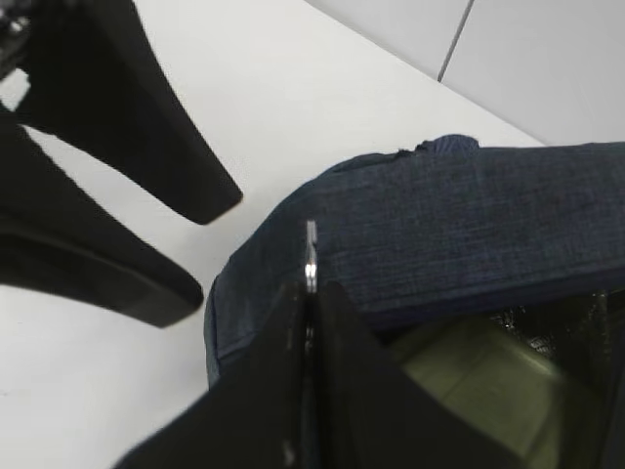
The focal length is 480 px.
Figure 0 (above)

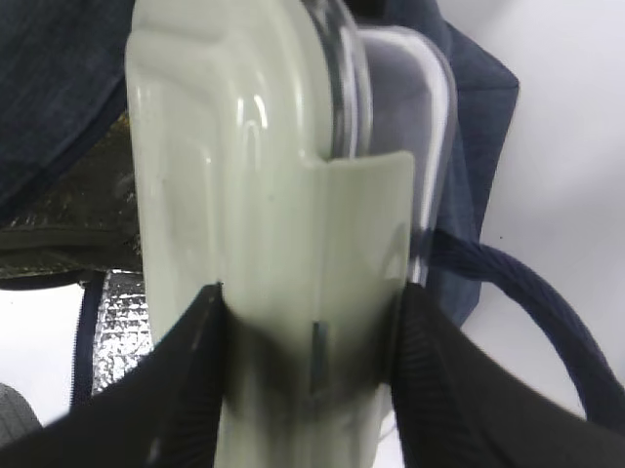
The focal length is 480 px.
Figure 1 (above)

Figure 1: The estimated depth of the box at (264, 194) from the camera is 9.2 cm.
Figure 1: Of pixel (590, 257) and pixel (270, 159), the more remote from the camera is pixel (590, 257).
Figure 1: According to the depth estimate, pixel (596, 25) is 28.4 cm from the camera.
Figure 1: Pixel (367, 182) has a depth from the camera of 8.9 cm.
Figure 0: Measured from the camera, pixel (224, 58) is 57.4 cm away.
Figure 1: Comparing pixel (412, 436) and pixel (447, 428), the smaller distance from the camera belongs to pixel (447, 428).
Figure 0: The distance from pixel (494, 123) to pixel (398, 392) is 52.9 cm.
